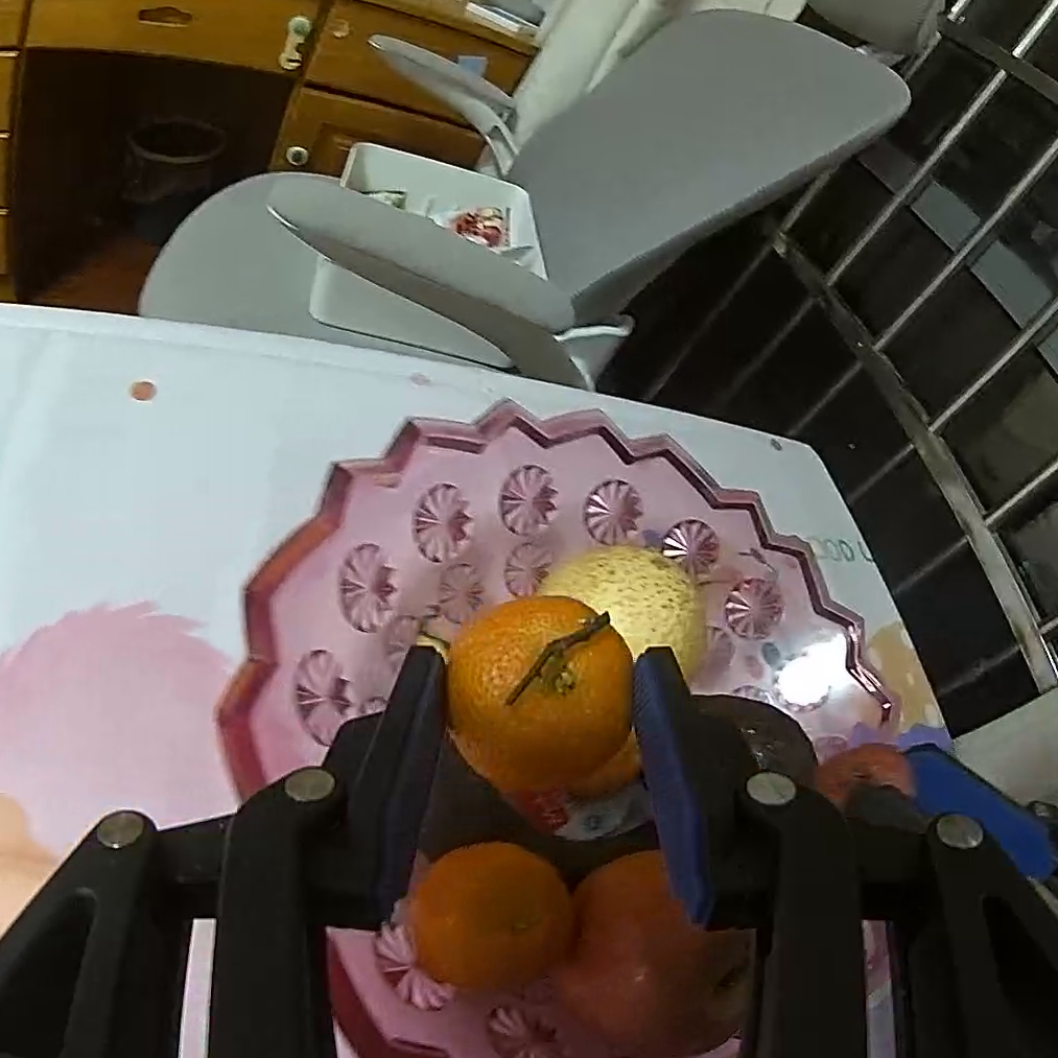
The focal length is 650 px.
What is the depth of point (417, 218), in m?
0.40
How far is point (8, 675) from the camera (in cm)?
16.3
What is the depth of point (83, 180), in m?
1.01
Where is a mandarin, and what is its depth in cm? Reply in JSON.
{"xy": [539, 708], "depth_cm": 11.0}
